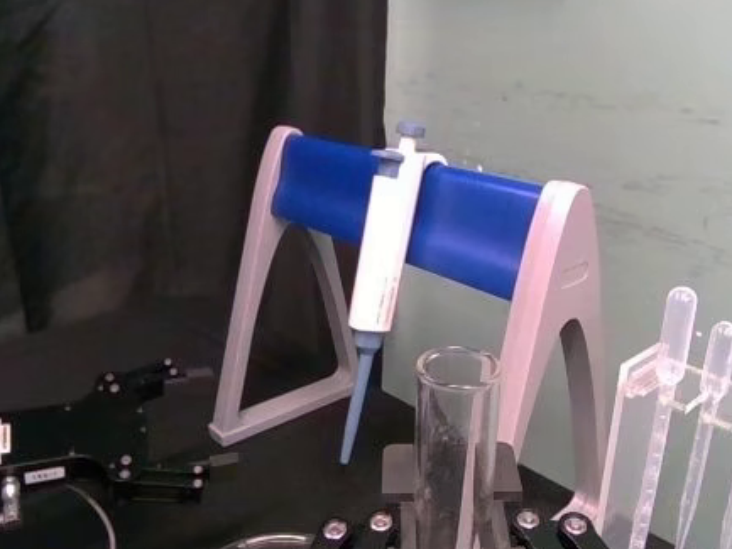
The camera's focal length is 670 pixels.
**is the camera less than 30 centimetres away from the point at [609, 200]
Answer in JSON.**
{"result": false}

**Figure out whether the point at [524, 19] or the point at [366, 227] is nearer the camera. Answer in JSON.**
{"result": "point at [366, 227]"}

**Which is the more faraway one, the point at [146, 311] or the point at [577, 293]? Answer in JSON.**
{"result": "point at [146, 311]"}

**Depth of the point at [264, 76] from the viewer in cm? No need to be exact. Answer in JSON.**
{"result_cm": 87}

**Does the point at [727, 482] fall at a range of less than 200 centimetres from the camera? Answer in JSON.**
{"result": true}

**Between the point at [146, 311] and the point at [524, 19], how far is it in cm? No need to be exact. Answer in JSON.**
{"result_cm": 60}

